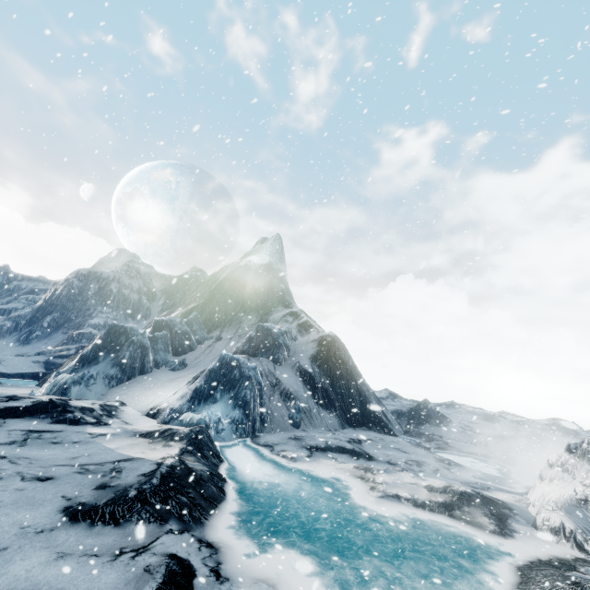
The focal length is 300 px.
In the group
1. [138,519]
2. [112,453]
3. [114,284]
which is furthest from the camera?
[114,284]

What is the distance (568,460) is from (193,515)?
18.6 metres

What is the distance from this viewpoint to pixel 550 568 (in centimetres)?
906

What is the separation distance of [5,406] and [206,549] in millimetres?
16098

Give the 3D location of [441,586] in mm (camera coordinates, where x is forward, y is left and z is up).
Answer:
(8445, -4183, -8353)

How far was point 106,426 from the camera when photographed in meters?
17.4

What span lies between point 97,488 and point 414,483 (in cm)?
1440

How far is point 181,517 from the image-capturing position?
9.11 m

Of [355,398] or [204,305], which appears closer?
[355,398]

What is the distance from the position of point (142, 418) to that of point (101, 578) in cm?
1783

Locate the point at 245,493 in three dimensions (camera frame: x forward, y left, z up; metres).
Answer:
(12.78, 2.14, -8.61)

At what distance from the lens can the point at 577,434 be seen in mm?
61156

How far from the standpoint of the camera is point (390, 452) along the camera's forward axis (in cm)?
2316

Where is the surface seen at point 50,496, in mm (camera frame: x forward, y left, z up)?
(9156, 7597, -6252)

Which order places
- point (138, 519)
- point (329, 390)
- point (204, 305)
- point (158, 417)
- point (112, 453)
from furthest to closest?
point (204, 305) > point (329, 390) > point (158, 417) > point (112, 453) > point (138, 519)

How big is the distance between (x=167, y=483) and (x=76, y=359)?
2630 cm

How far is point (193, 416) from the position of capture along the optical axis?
66.3 ft

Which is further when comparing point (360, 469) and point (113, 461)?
point (360, 469)

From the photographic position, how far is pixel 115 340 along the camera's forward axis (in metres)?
31.8

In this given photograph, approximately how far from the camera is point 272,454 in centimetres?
1845

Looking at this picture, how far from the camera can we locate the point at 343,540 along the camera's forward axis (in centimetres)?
1019

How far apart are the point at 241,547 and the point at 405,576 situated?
16.0 feet

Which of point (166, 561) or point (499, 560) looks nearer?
point (166, 561)
